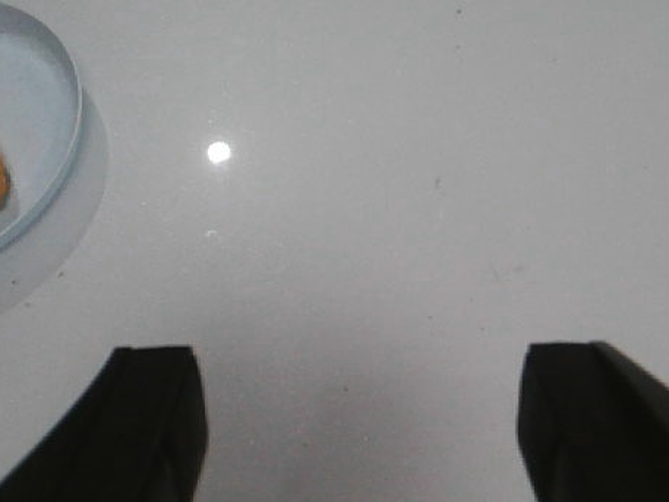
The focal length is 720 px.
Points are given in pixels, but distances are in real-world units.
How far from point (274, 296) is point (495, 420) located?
4.71 inches

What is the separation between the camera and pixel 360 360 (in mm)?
347

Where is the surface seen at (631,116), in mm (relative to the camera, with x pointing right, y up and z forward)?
(163, 74, 392)

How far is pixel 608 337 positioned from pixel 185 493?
0.942ft

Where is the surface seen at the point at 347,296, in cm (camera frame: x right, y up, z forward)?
(0.7, -2.2, 35.9)

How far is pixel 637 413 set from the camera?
91 millimetres

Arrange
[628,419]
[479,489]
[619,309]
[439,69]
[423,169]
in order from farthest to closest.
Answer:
1. [439,69]
2. [423,169]
3. [619,309]
4. [479,489]
5. [628,419]

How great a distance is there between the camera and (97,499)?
0.264ft

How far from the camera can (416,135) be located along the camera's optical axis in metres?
0.394

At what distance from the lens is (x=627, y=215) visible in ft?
1.208

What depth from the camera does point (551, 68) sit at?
40.7cm

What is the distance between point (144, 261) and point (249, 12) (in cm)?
17.0

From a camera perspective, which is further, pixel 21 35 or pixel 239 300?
pixel 21 35

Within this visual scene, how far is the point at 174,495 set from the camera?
9.4cm

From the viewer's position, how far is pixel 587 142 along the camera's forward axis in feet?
1.268

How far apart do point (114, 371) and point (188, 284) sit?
0.265 meters

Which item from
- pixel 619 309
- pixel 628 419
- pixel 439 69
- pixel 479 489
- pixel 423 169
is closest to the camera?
pixel 628 419

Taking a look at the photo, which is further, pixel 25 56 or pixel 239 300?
pixel 25 56

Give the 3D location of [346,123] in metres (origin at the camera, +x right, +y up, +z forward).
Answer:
(0.007, 0.071, 0.399)

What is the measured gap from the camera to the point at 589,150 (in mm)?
385

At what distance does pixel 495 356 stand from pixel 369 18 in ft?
0.706

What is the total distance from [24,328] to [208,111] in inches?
5.87

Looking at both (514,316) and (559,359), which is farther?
(514,316)
